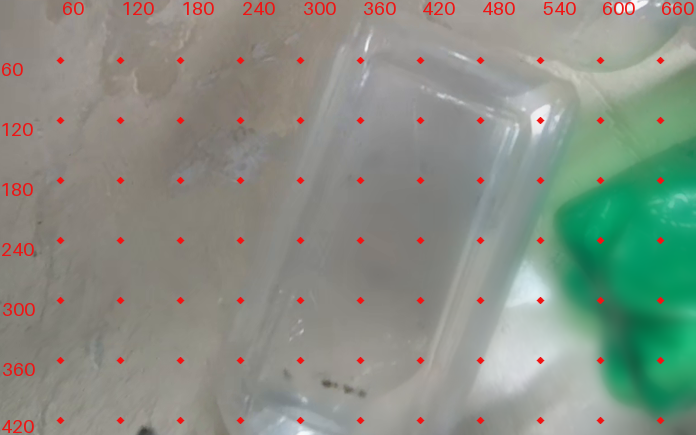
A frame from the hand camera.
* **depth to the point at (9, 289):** 209 millimeters
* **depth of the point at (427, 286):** 132 millimeters
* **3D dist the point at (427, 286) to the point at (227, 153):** 87 millimeters
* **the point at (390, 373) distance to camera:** 138 millimeters
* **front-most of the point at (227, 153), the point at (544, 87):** The point at (544, 87)
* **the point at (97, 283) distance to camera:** 204 millimeters
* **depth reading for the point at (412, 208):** 129 millimeters
